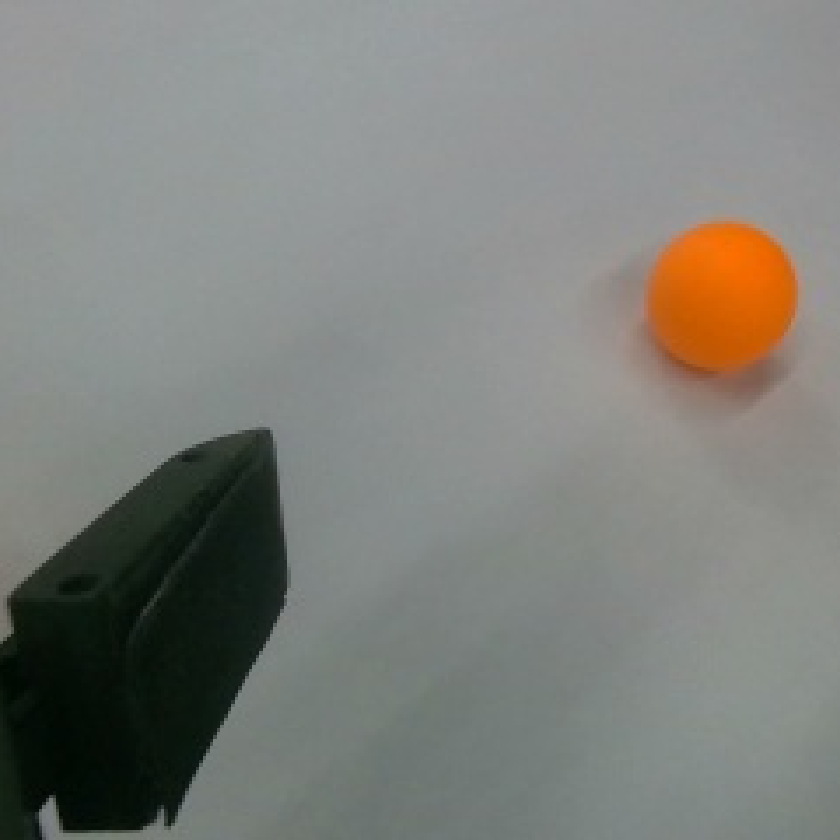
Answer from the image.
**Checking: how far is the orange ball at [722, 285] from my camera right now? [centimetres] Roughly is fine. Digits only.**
19

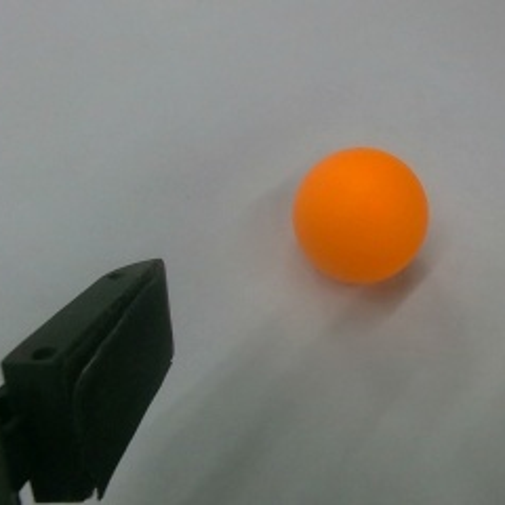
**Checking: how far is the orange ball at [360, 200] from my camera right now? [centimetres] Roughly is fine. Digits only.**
12

